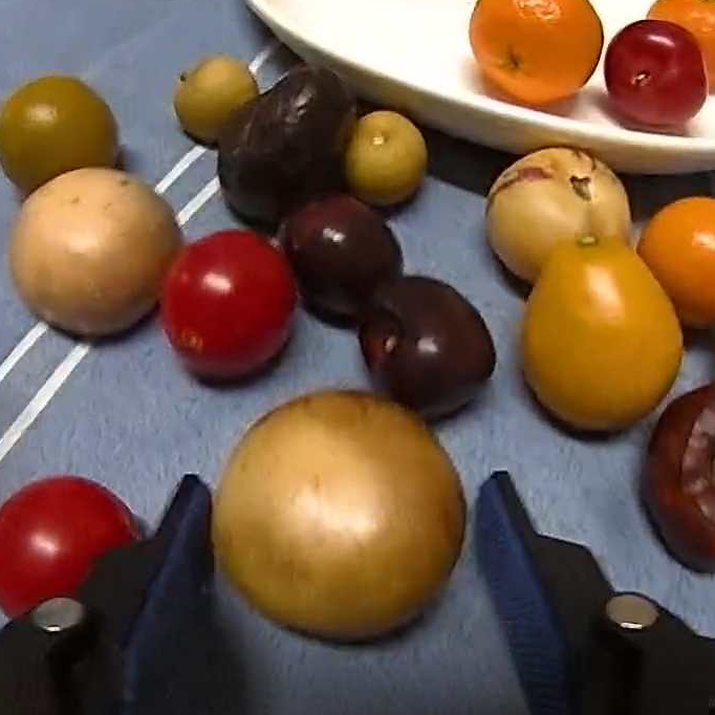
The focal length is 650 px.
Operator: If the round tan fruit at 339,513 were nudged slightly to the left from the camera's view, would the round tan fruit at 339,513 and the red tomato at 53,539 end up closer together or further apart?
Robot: Closer together.
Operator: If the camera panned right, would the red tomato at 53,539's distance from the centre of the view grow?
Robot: Yes.
